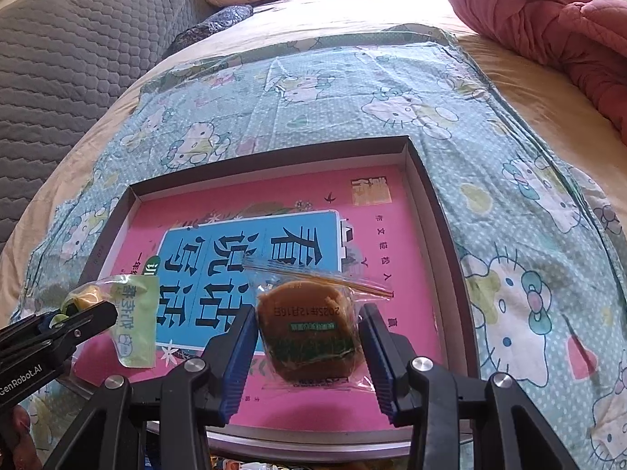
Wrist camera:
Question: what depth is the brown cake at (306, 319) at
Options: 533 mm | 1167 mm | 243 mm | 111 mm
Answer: 111 mm

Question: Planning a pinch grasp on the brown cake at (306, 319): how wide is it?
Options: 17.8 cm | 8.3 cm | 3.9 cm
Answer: 3.9 cm

